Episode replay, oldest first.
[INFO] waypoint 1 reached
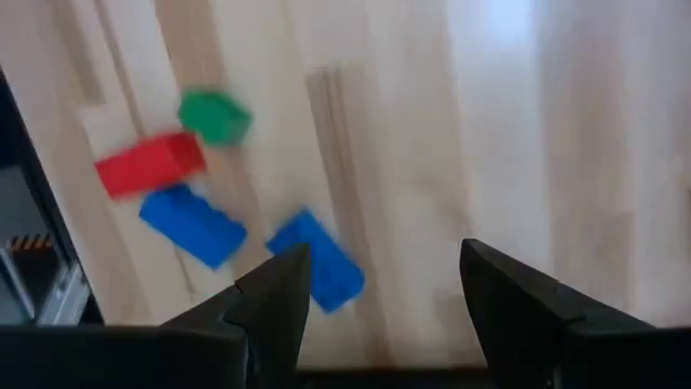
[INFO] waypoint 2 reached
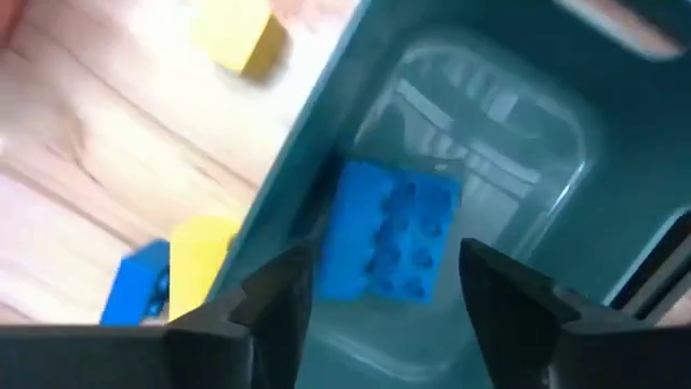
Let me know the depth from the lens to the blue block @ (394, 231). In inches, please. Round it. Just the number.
7
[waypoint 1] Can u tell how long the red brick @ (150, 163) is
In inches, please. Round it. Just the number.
3
